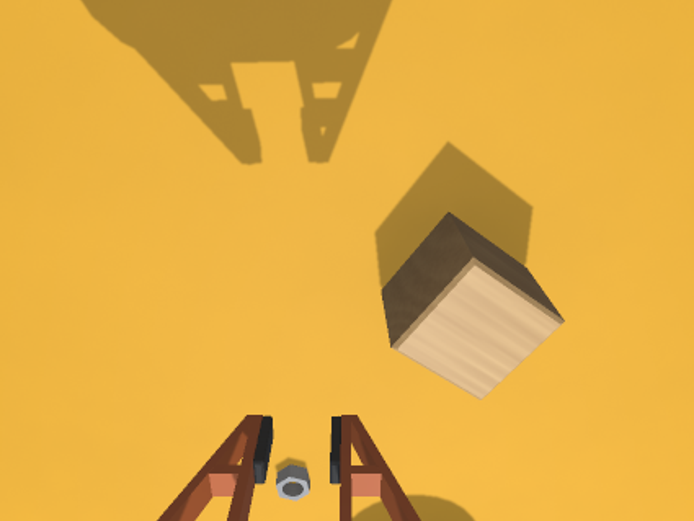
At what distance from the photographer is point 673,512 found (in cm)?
24.1

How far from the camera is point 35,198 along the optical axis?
0.539 feet

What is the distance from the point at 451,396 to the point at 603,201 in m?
0.091

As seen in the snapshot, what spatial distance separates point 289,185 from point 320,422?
0.099 metres

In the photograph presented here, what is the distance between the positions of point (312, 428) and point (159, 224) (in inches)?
3.95

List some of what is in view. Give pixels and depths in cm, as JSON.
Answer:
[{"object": "nut", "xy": [289, 487], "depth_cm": 22.2}, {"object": "block", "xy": [466, 309], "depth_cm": 14.5}]

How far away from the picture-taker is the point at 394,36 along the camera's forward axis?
0.147 meters

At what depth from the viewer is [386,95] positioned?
154 mm

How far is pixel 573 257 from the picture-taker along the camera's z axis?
17.9 centimetres

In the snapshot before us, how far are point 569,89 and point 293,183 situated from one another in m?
0.086

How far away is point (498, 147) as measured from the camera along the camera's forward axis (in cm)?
16.1

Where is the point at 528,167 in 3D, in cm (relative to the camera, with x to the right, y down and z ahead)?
(5.6, -2.9, 16.4)

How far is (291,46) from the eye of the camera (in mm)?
147

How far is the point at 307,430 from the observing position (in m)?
0.211

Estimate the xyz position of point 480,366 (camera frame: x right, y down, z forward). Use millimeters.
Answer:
(39, 31, 154)
